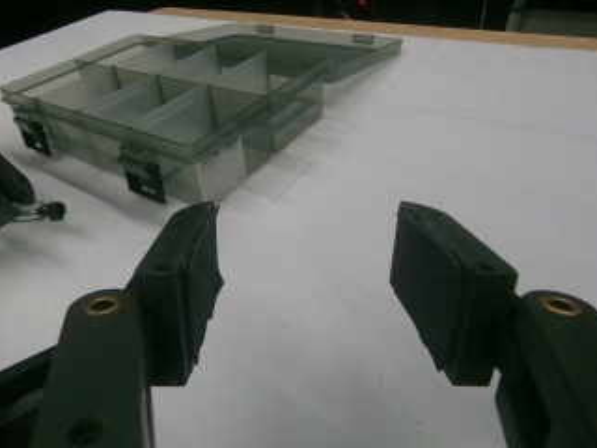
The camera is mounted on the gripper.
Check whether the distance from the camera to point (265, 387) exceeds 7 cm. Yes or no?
yes
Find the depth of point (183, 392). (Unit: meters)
Point (183, 392) sits about 0.142 m away.
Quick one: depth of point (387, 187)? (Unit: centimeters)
22.7 cm, roughly.
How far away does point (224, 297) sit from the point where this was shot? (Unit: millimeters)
173 mm from the camera.
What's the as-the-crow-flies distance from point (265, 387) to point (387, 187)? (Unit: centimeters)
It comes to 13.0 cm.
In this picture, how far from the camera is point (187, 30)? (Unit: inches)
Depth: 19.5 in.
